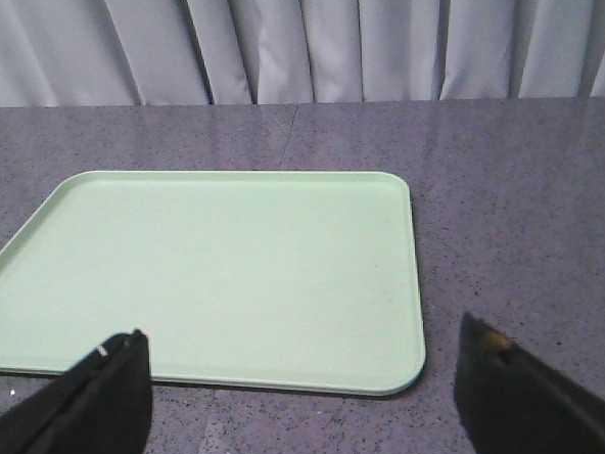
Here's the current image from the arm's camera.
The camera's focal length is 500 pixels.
Q1. Is the light green tray @ (x=258, y=279) less than 700 mm from where the fingers end? (Y/N)
A1. Y

